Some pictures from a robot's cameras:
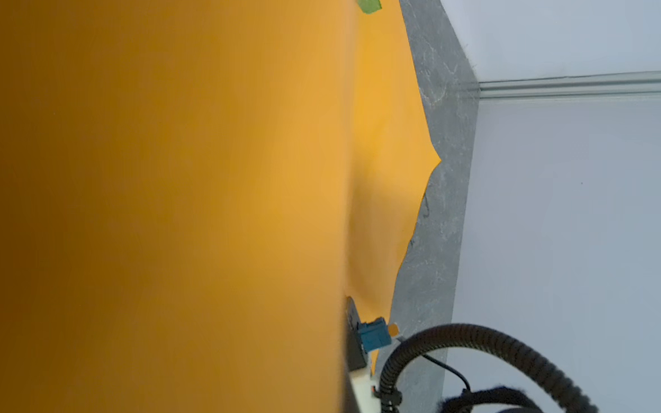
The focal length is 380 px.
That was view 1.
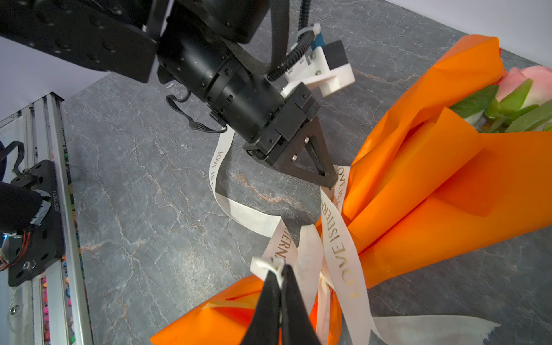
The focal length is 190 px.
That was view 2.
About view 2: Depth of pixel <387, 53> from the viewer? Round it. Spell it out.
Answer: Thirty-five centimetres
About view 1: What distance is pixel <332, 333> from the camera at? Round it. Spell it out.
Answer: Ten centimetres
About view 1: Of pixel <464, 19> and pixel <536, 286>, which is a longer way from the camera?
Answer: Pixel <536, 286>
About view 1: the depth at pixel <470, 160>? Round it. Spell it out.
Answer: Eighty centimetres
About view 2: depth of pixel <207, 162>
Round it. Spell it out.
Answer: Thirty-one centimetres
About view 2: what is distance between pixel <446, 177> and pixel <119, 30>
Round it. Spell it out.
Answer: Twenty-six centimetres
